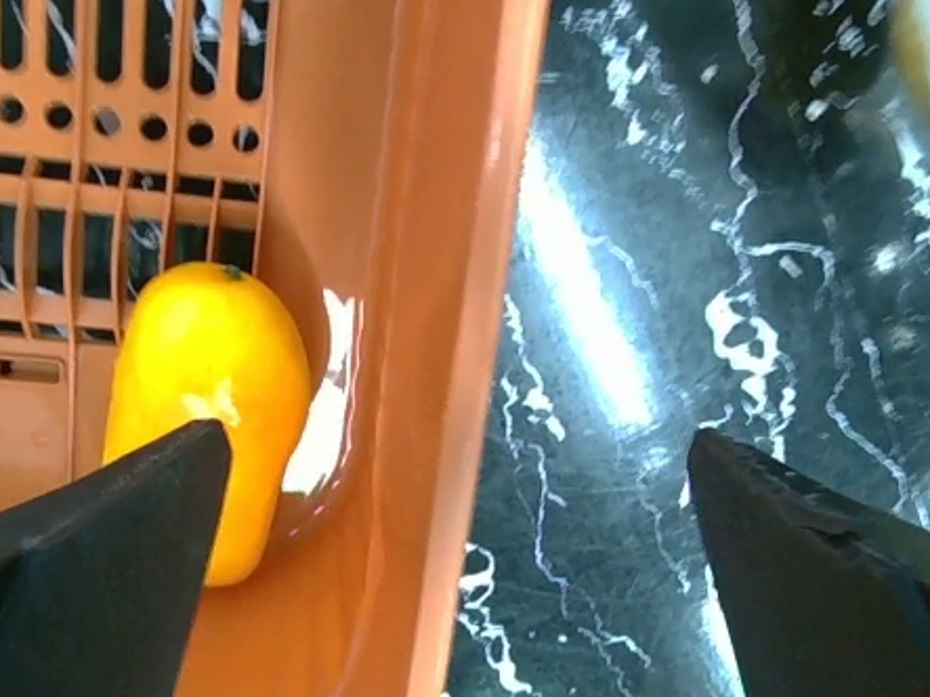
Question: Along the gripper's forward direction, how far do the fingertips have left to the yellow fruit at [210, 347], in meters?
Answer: 0.074 meters ahead.

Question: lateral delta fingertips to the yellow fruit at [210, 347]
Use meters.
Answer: Estimate: 0.076 meters to the left.

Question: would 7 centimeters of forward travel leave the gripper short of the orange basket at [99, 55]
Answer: yes

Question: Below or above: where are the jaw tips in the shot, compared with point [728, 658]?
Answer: The jaw tips appear above point [728, 658] in the shot.

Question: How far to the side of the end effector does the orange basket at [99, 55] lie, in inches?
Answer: For the orange basket at [99, 55]: 5.0 inches to the left.

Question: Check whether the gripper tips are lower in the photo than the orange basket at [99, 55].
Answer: Yes.

